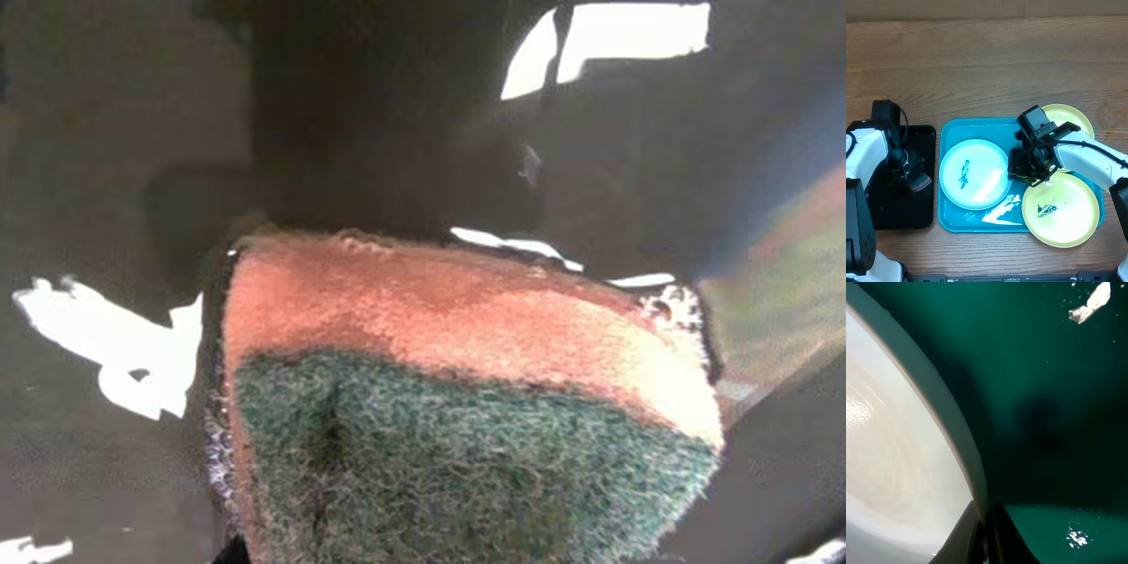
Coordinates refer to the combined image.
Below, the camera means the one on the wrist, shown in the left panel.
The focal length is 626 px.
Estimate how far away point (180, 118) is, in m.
0.065
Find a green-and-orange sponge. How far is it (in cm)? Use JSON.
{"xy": [459, 442], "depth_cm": 6.1}
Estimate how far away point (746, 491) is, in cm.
9.2
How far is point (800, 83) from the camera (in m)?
0.065
